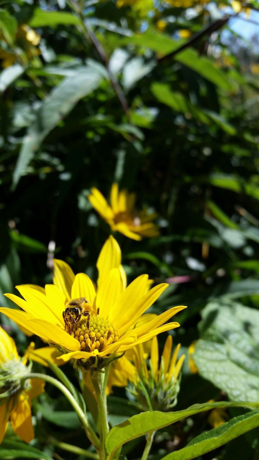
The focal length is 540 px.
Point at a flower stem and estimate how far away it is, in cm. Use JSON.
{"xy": [72, 403], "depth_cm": 20.3}
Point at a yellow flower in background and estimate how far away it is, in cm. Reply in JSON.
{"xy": [157, 376], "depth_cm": 23.3}
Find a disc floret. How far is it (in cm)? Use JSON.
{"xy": [95, 333], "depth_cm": 21.7}
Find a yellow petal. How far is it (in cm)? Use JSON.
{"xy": [155, 321], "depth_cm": 18.5}
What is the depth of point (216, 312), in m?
0.302
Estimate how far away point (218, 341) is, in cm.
27.6
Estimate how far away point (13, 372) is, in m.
0.220
